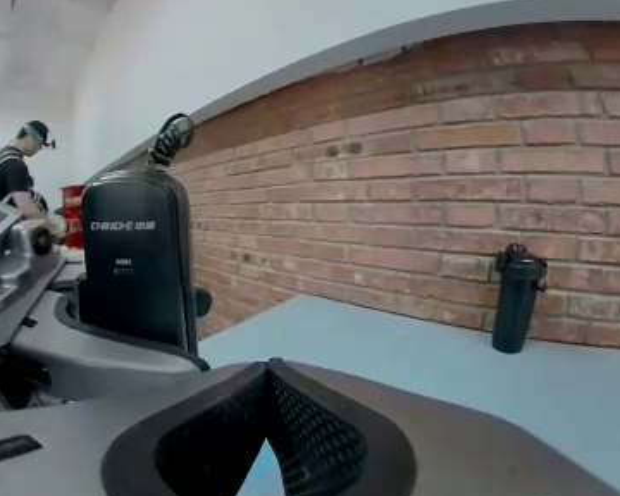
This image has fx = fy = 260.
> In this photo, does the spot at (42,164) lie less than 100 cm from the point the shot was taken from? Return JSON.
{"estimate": false}
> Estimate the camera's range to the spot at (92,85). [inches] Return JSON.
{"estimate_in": 71.0}
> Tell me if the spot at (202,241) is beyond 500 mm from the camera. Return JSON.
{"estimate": true}
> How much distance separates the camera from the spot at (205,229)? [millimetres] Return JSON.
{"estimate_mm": 1091}
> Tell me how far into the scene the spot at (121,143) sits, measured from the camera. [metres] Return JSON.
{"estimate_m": 1.304}
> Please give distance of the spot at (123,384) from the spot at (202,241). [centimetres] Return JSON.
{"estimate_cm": 110.9}
